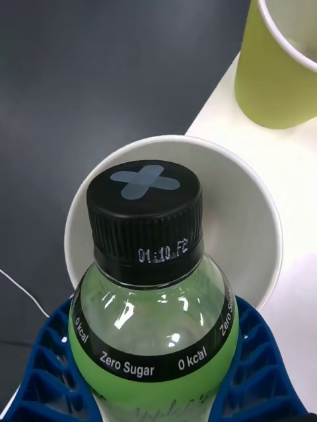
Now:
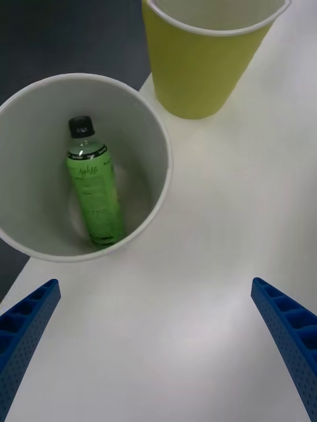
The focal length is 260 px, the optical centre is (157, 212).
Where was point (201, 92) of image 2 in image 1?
[299, 113]
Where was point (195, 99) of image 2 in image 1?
[288, 116]
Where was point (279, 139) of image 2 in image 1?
out of view
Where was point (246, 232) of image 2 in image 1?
out of view
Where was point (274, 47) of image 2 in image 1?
out of view
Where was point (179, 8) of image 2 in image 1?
out of view
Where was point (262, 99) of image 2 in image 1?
out of view
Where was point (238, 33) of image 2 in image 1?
out of view
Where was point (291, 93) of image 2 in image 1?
out of view
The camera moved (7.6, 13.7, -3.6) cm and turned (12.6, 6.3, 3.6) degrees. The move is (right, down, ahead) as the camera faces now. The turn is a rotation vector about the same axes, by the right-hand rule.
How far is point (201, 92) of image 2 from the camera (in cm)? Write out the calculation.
Match in image 1: (299, 113)
Lens distortion: small
With the camera's turn undone = (299, 113) rotated by (-12.6, -6.3, -3.6) degrees = (253, 171)
Disparity in y = 171 - 92 = 79 px
Pixels from centre = 171 - 212 = -41 px
Depth = (focal length × move down - pixels from centre × move ahead) / disparity = (260 × 13.7 - (-41) × (-3.6)) / 79 = (3562 - 147.6) / 79 = 3414.4 / 79 = 43.2 cm
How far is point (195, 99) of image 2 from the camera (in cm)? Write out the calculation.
Match in image 1: (288, 116)
Lens distortion: small
With the camera's turn undone = (288, 116) rotated by (-12.6, -6.3, -3.6) degrees = (244, 174)
Disparity in y = 174 - 99 = 75 px
Pixels from centre = 174 - 212 = -38 px
Depth = (focal length × move down - pixels from centre × move ahead) / disparity = (260 × 13.7 - (-38) × (-3.6)) / 75 = (3562 - 136.8) / 75 = 3425.2 / 75 = 45.7 cm
